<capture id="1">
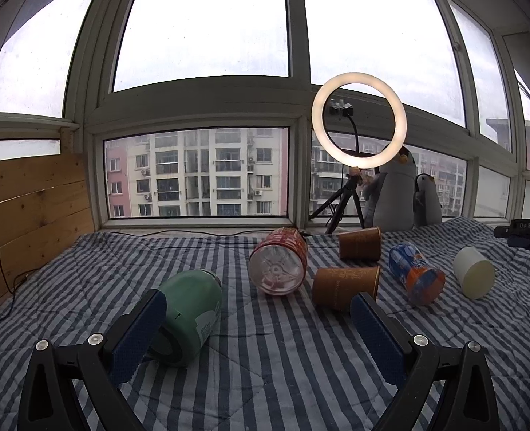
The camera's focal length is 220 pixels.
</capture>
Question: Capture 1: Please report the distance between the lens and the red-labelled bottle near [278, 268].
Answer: approx. 30.0 centimeters

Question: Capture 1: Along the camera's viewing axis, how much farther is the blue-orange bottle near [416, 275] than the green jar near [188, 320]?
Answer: approx. 8.5 centimeters

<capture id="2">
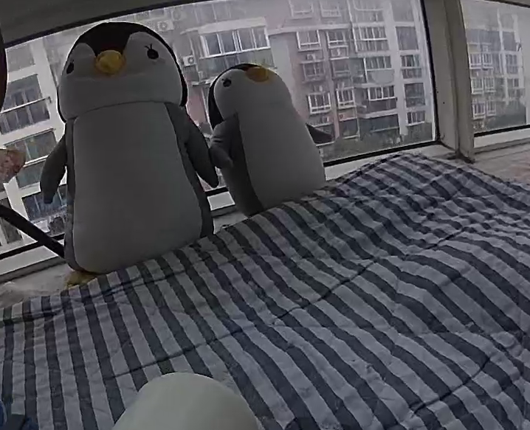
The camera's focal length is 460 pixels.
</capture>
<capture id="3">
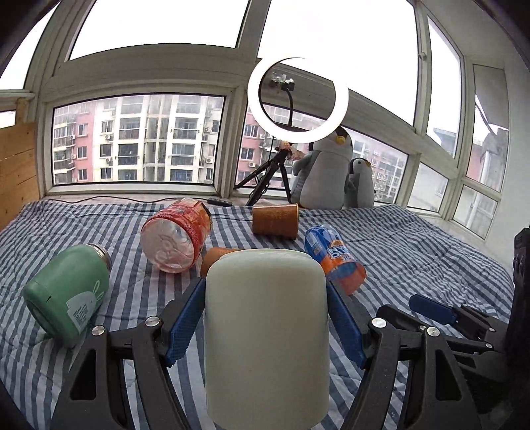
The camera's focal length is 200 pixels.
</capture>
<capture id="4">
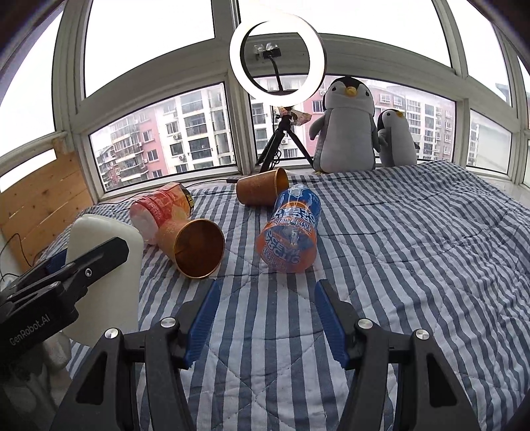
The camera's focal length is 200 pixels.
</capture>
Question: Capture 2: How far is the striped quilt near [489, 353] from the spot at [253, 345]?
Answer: approx. 17.2 centimeters

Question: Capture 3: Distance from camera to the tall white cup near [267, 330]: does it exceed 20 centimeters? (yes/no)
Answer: no

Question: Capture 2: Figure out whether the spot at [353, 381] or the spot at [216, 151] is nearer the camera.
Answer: the spot at [353, 381]

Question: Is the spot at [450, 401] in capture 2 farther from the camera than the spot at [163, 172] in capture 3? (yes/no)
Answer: no

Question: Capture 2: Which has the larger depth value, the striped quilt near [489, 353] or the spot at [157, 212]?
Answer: the spot at [157, 212]

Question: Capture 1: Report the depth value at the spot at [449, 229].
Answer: approx. 53.7 centimeters

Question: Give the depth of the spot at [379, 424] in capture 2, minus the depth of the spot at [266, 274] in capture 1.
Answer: -6.7 centimeters

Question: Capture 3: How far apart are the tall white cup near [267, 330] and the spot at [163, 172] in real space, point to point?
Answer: approx. 60.2 centimeters

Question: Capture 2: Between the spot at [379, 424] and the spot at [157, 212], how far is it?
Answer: approx. 33.3 centimeters

